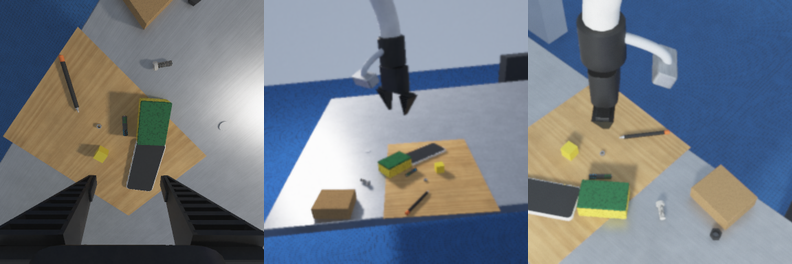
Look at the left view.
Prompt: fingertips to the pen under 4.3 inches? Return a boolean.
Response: False

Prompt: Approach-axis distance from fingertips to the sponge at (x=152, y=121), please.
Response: 6.8 inches

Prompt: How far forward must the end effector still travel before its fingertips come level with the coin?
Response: 8.4 inches

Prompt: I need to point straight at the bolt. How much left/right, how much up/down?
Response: 2.4 inches right, 3.7 inches up

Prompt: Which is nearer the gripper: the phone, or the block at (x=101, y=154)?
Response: The block

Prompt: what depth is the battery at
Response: 12.2 inches

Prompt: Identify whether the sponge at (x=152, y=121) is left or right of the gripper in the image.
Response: Right

